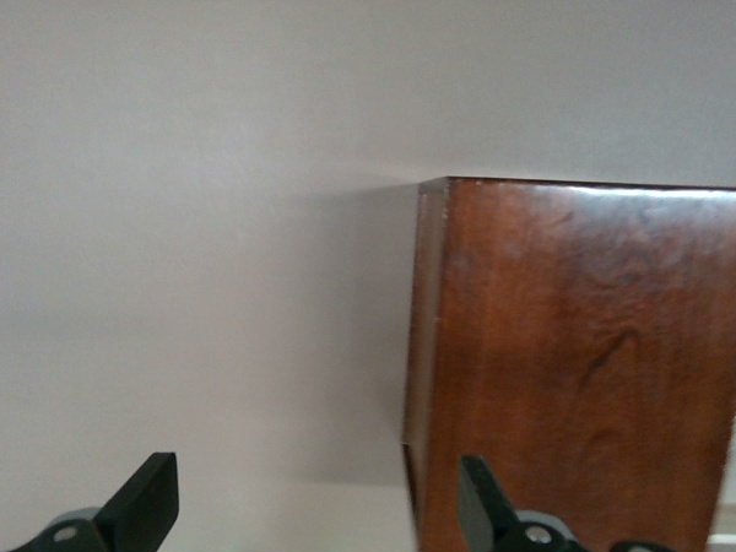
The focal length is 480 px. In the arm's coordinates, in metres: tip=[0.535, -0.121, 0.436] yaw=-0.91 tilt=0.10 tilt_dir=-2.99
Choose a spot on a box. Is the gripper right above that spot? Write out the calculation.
Box: pixel (575, 368)
Spot straight below the gripper: (356, 286)
Error right in the image ≈ 0.187 m
Error up in the image ≈ -0.039 m
Image right, in the arm's axes = (cos(yaw), sin(yaw)) = (cos(-0.91), sin(-0.91)) = (0.614, -0.790)
Image up, in the arm's axes = (-sin(yaw), cos(yaw)) = (0.790, 0.614)
Move = error right × image right + error up × image up = 0.187 × (0.614, -0.790) + (-0.039) × (0.790, 0.614) = (0.084, -0.172) m
Goal = tip + move = (0.535, -0.121) + (0.084, -0.172) = (0.619, -0.293) m
Distance to move = √(0.084² + (-0.172)²) = 0.191 m
Lined up (within 0.02 m)? 0.191 ≥ 0.02, so no
